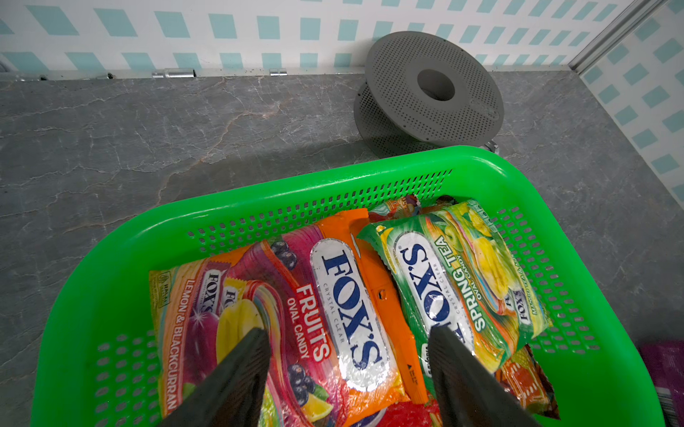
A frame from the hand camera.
The fingertips would come level with the grey spool located at (435,94) after a forward move of 30.3 cm.
To touch the green basket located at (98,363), the robot must shift its gripper 14.3 cm to the left, 5.0 cm down and 2.3 cm forward.
From the hand's current position, the grey spool located at (435,94) is to the right.
